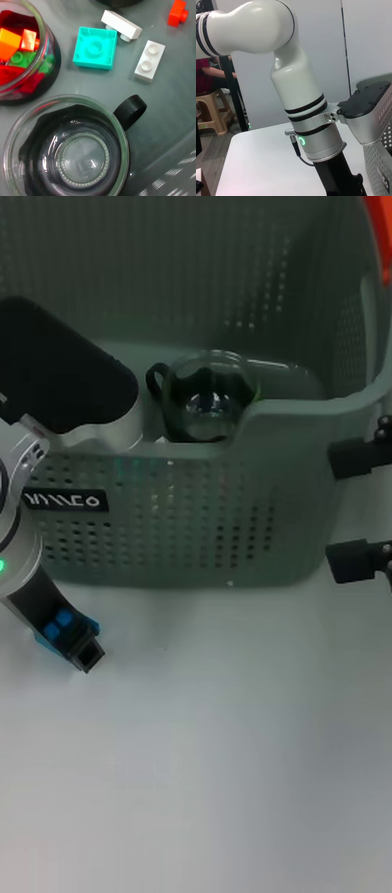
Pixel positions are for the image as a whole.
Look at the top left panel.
### For the log: distance between the teacup near 67,153 and the white two-stud block near 150,61?
0.096 meters.

### Looking at the teal square block near 94,47, how wide is it?
0.033 meters.

### Please compute the straight-line distance between the teal square block near 94,47 and the small red block near 177,11.
0.074 meters.

